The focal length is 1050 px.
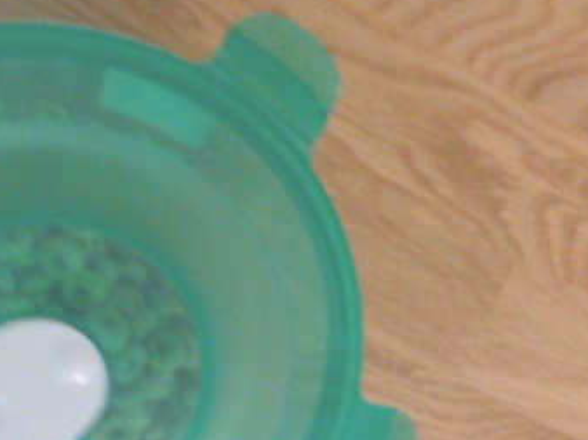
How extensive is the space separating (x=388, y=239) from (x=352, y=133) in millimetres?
39

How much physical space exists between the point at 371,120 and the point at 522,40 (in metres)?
0.061

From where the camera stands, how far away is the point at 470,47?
14.36 inches

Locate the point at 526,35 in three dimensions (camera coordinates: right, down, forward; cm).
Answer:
(8.1, -6.4, 36.8)

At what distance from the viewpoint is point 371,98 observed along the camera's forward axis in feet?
1.177

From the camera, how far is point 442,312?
37.1 cm

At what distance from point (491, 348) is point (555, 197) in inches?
2.32

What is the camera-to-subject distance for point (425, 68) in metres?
0.362

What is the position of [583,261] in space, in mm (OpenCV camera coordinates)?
(105, 15, 382)

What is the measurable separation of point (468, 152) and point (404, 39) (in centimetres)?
4.5

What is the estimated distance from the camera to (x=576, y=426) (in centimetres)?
38.6

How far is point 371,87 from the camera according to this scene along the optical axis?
1.175ft

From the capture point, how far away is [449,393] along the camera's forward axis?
0.374 meters

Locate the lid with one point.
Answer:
(197, 272)

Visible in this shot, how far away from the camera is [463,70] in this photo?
36.5 centimetres
